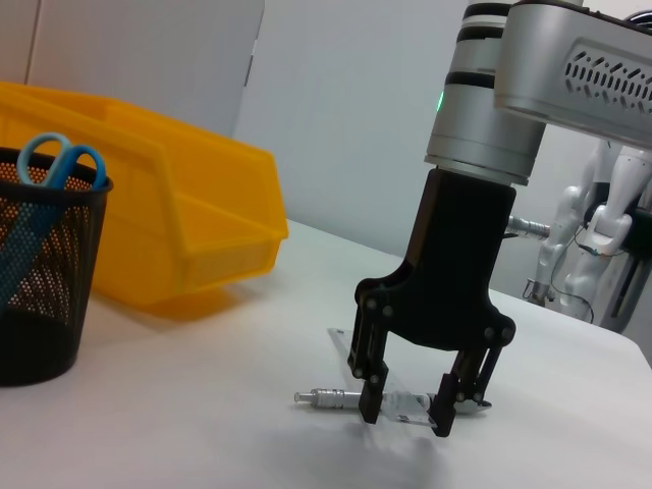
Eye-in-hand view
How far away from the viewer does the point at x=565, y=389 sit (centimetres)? I'd say 52.7 cm.
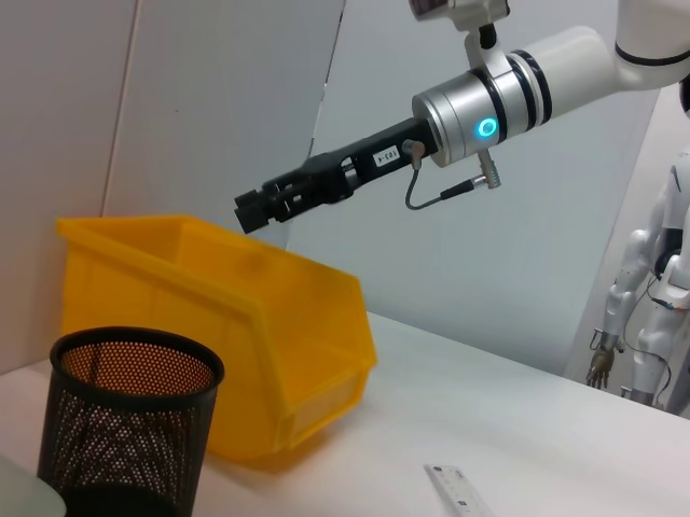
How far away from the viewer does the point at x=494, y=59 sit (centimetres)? I'd say 44.2 cm.
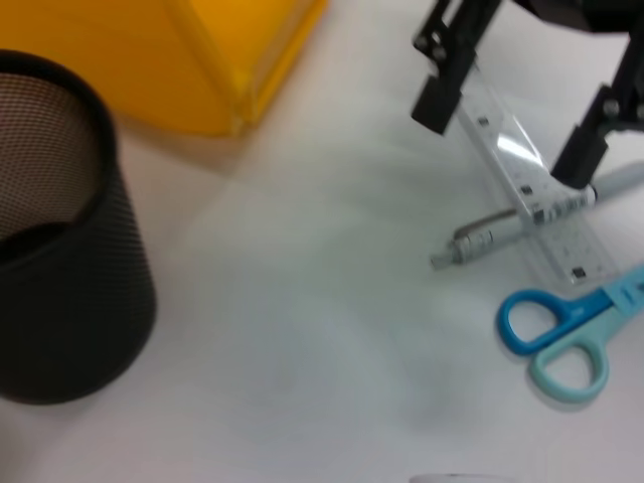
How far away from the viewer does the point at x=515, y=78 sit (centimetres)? I'd say 36.2 cm.
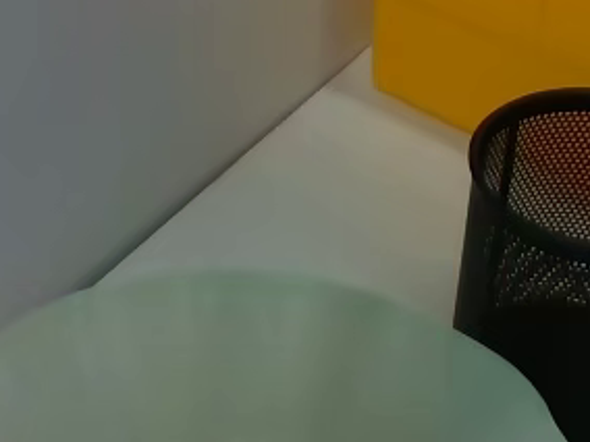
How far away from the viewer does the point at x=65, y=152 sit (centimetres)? I'd say 45.5 cm.
